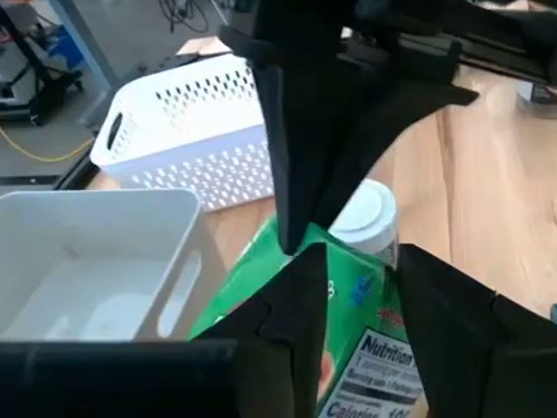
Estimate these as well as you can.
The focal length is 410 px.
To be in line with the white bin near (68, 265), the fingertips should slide 24.4 cm left.
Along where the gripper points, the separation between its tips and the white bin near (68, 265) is 22.6 cm.
